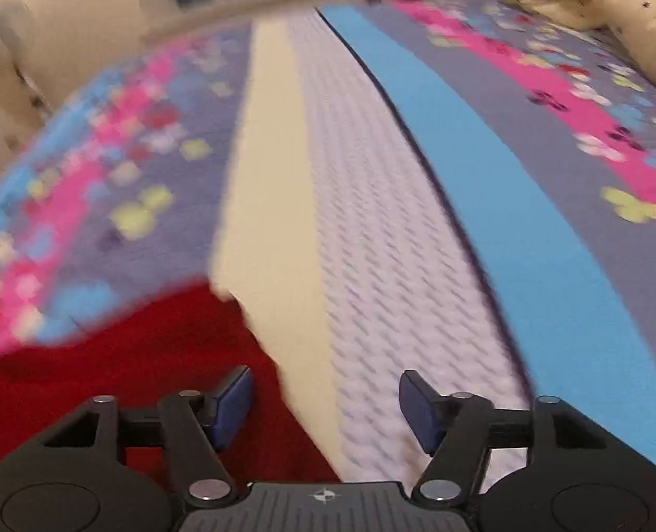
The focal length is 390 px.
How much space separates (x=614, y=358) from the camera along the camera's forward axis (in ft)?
0.647

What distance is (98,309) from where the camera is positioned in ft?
0.973

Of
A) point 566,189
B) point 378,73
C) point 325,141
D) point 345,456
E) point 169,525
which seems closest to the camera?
point 169,525

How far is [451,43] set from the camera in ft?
2.207

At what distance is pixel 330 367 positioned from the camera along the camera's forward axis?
22.9 centimetres

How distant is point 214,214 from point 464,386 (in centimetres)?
26.9

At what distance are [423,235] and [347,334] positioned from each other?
10.5 centimetres

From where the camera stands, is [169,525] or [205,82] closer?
[169,525]

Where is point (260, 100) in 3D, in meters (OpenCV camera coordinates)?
(-0.100, -0.249, 0.545)

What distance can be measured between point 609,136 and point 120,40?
1863 millimetres

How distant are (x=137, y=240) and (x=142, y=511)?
0.351 metres

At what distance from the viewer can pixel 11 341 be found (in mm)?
287

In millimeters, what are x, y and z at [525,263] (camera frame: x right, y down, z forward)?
(146, -3, 263)

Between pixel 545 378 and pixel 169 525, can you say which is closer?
pixel 169 525

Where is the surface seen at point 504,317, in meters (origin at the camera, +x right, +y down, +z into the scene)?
(0.115, 0.032, 0.234)

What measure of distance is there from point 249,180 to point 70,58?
1.708m

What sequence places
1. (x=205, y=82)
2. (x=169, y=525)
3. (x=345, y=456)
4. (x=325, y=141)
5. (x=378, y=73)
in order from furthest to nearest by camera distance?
1. (x=205, y=82)
2. (x=378, y=73)
3. (x=325, y=141)
4. (x=345, y=456)
5. (x=169, y=525)

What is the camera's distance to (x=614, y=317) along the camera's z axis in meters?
0.218

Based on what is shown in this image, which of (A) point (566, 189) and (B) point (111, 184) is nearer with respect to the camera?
(A) point (566, 189)

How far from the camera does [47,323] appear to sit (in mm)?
296

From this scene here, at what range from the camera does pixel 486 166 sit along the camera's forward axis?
0.354 meters

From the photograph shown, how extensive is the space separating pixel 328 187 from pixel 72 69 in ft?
5.885

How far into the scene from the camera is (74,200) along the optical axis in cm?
45.1
